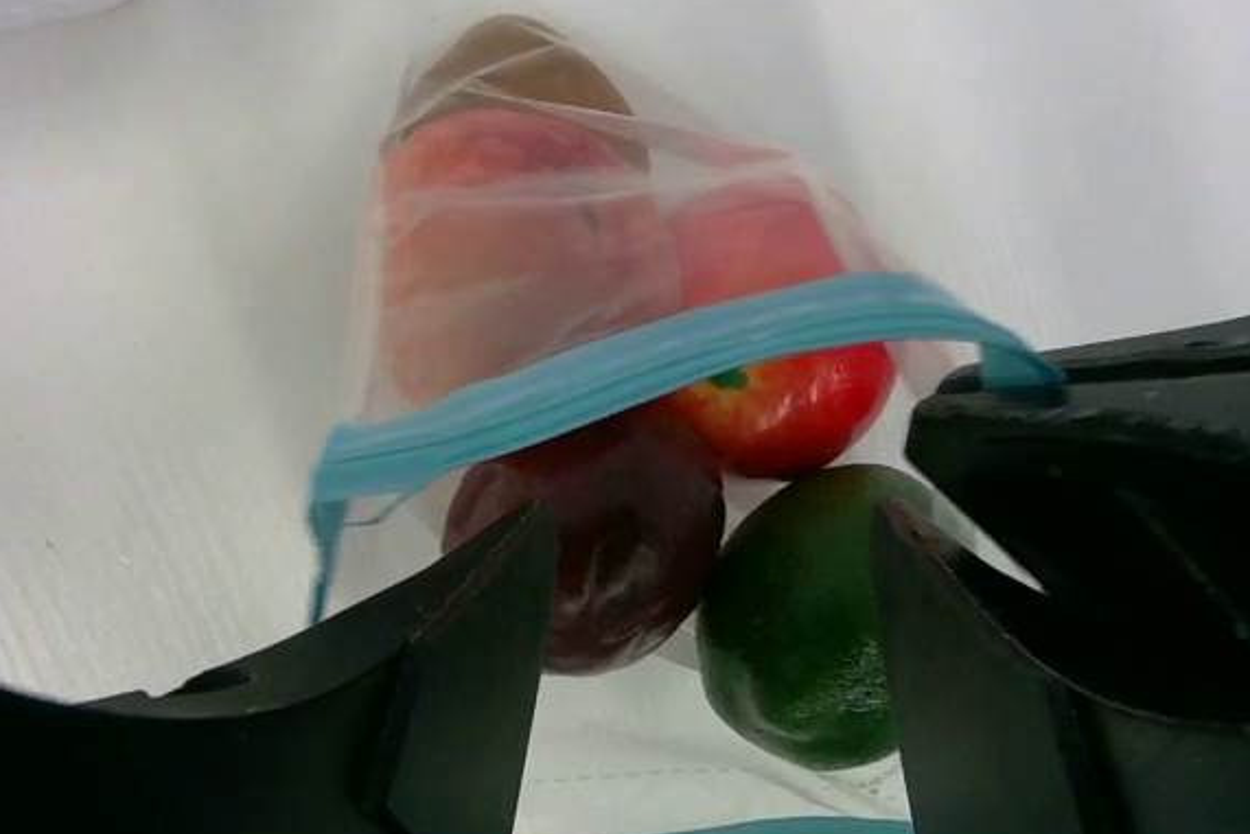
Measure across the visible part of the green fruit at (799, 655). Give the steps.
True size ≈ 6.2 cm
Opposite edges: (785, 758), (827, 470)
Apparent size = √((827 − 785)² + (758 − 470)²) = 291 px
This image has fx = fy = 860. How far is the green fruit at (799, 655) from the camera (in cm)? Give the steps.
Depth = focal length × true size / apparent size = 860 × 6.2 / 291 = 18.3 cm
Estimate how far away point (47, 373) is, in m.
0.216
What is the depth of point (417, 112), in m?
0.232
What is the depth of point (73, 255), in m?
0.219
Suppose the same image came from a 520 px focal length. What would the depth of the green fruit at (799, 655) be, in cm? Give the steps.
Depth = focal length × true size / apparent size = 520 × 6.2 / 291 = 11.1 cm
